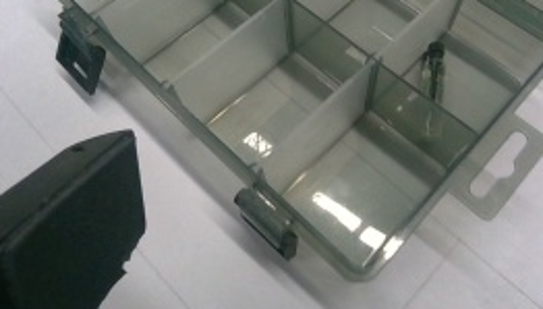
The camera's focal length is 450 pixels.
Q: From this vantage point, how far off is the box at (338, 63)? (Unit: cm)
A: Approximately 19.1 centimetres
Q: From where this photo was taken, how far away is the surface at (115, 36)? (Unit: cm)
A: Approximately 20.1 centimetres
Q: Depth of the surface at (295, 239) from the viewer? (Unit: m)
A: Approximately 0.161 metres
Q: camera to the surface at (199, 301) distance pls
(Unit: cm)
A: Approximately 18.1 centimetres
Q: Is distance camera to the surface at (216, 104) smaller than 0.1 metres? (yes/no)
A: No
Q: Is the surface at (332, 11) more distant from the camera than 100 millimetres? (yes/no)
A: Yes
